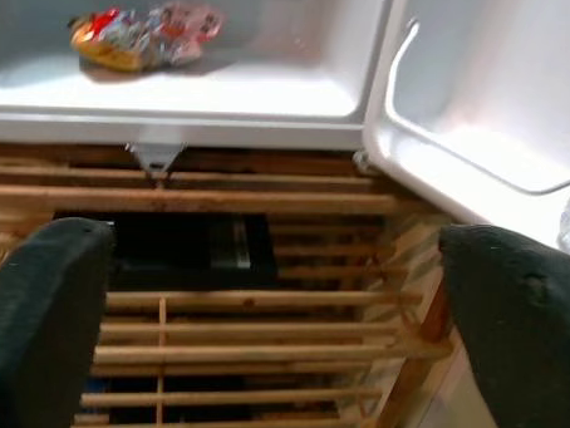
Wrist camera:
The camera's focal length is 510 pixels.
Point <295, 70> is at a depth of 20.3 inches.
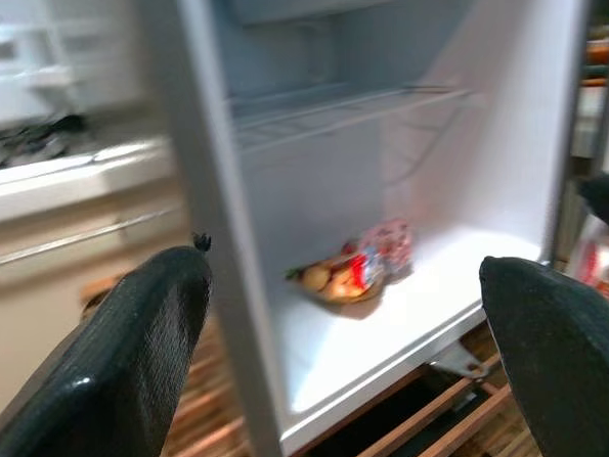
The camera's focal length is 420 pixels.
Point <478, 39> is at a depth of 17.7 inches.
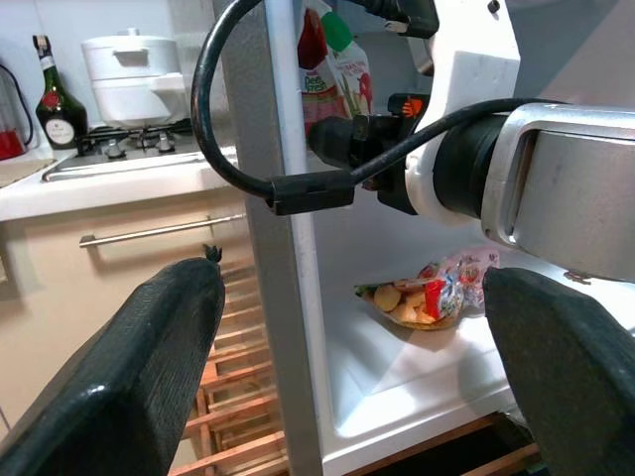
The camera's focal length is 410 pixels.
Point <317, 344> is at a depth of 10.0 inches.
